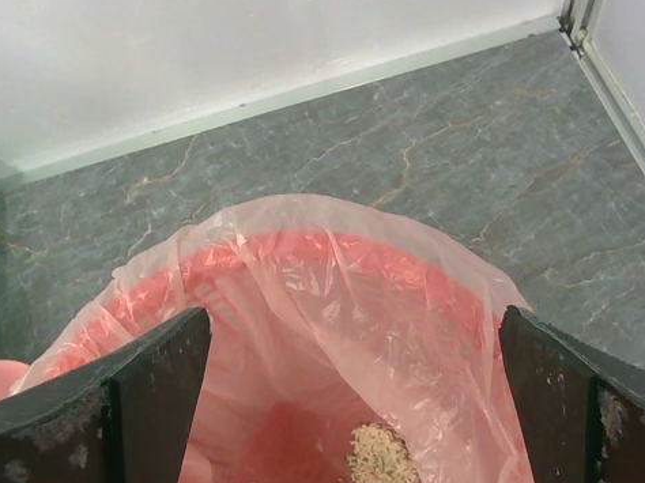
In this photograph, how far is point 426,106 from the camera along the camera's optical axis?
561 millimetres

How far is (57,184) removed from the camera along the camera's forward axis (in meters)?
0.617

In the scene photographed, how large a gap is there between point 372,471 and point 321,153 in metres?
0.315

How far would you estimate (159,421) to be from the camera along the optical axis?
0.379 ft

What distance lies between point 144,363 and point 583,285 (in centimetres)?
42.4

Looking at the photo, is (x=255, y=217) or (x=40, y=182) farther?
(x=40, y=182)

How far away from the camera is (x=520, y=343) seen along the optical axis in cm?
13.1

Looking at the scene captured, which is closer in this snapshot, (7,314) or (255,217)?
(255,217)

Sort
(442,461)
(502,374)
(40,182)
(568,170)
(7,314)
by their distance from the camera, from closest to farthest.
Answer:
(502,374), (442,461), (568,170), (7,314), (40,182)

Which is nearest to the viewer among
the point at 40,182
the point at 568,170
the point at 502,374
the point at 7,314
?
the point at 502,374

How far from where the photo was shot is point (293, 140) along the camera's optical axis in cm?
57.7

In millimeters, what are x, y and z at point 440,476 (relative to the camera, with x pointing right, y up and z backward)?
(59, -119, -261)

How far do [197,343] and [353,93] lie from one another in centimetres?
49.0

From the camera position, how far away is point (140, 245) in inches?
21.90

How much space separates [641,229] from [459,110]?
8.35 inches

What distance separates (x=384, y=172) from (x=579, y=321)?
231 millimetres

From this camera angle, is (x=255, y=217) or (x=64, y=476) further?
(x=255, y=217)

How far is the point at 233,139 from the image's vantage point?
59.4cm

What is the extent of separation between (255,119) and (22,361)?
339mm

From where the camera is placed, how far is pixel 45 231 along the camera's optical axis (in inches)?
23.21

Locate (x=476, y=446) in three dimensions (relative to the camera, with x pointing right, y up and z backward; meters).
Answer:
(0.073, -0.097, -0.244)

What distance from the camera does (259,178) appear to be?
1.850ft

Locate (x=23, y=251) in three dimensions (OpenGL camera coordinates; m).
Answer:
(-0.316, -0.010, -0.584)
